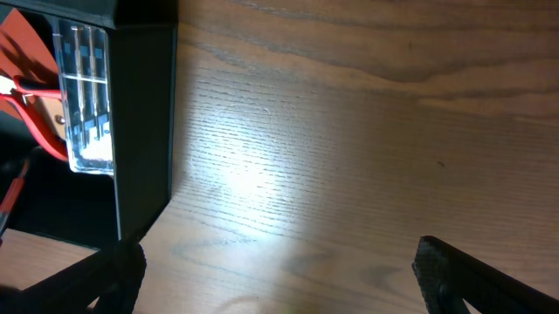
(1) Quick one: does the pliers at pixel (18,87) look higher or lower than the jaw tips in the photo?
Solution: In the photo, the pliers at pixel (18,87) appears higher than the jaw tips.
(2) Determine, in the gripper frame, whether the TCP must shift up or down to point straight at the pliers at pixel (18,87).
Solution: Shift up.
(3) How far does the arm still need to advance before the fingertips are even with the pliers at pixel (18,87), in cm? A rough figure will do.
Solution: The pliers at pixel (18,87): 16 cm.
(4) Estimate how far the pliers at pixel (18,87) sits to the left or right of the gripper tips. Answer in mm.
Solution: Around 209 mm to the left.
